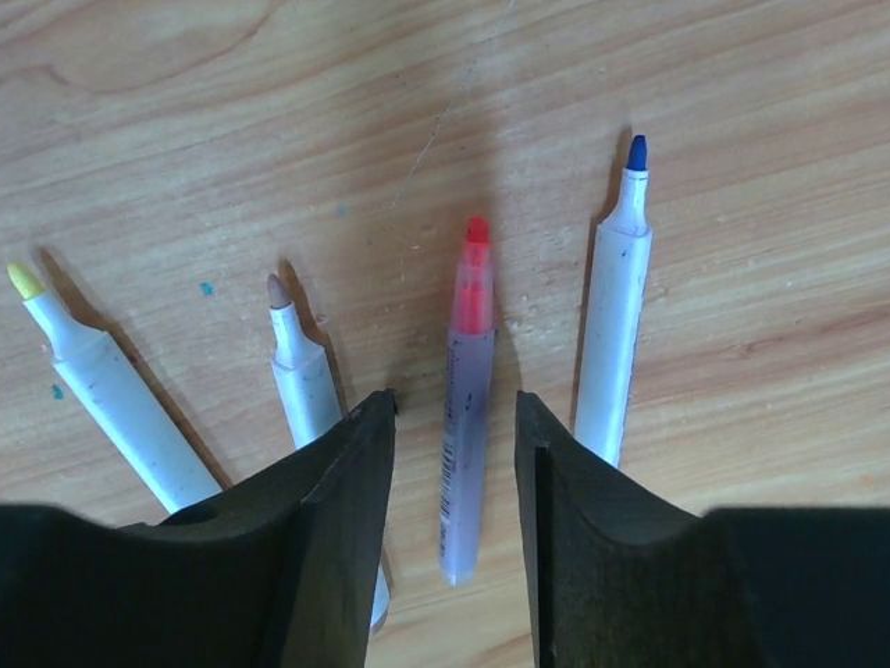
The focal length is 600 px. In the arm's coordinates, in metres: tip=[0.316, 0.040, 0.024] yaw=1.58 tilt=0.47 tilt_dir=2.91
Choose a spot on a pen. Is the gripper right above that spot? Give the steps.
Pen: pixel (469, 333)
Spot straight below the gripper: (454, 408)
Gap right in the picture ≈ 0.004 m
Gap up in the picture ≈ 0.020 m
Picture right, in the arm's axes = (cos(yaw), sin(yaw)) = (cos(1.58), sin(1.58)) = (-0.009, 1.000)
Picture up, in the arm's axes = (-sin(yaw), cos(yaw)) = (-1.000, -0.009)
Move = gap right × picture right + gap up × picture up = 0.004 × (-0.009, 1.000) + 0.020 × (-1.000, -0.009) = (-0.020, 0.004) m
New position = tip + move = (0.316, 0.040) + (-0.020, 0.004) = (0.296, 0.044) m
Length of the move = √((-0.020)² + 0.004²) = 0.02040 m
Lined up (within 0.02 m)? 0.02040 ≥ 0.02, so no
